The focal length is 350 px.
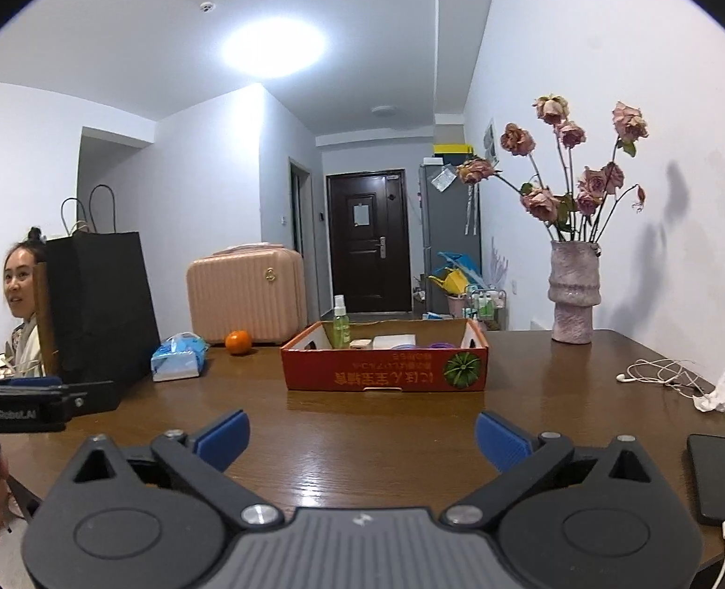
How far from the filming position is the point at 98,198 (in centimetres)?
328.4

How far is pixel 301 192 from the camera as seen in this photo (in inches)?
171.06

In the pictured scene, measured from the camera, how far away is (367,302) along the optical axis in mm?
5250

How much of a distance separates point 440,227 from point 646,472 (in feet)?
10.945

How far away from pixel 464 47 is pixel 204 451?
9.799 feet

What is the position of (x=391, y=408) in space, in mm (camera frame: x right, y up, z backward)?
(41, -161, -473)

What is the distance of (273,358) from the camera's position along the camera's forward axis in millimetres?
745

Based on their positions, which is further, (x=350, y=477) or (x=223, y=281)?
(x=223, y=281)

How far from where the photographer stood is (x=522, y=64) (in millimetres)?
1325

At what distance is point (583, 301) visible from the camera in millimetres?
676

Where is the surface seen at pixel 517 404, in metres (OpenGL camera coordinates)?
(0.223, -0.154, -0.446)

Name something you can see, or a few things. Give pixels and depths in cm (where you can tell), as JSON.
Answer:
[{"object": "charging phone", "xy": [716, 477]}, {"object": "white flat box", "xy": [395, 341]}, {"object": "black paper bag", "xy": [99, 316], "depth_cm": 52.4}, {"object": "blue tissue pack", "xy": [178, 356], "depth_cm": 62.1}, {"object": "green spray bottle", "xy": [341, 323], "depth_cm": 71.8}, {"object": "pink case", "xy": [246, 295], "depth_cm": 83.5}]

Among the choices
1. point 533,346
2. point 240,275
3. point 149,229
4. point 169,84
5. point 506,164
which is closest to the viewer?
point 533,346

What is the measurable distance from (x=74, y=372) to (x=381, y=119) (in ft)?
14.998

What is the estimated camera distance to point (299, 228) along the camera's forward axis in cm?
426.8

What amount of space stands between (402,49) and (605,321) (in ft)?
9.127

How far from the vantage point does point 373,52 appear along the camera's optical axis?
2527 mm

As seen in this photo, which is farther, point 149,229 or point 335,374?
point 149,229
